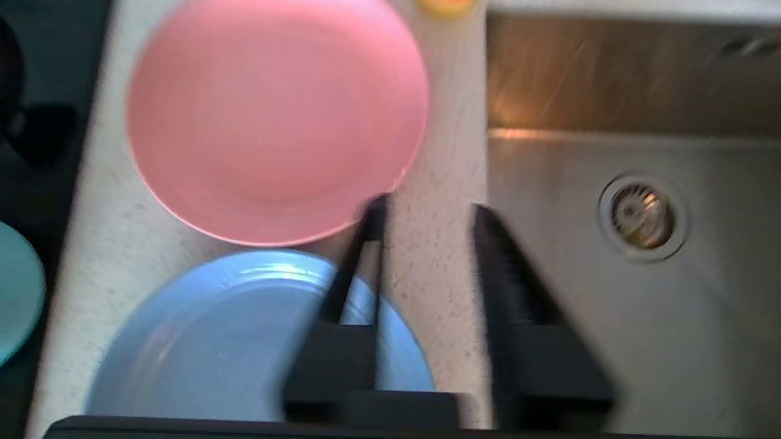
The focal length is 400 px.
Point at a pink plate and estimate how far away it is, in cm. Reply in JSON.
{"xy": [277, 105], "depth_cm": 28.4}
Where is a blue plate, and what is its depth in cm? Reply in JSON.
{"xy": [199, 357], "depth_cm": 24.4}
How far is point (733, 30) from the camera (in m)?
0.345
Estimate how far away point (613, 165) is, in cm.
51.0
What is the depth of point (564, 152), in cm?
52.1
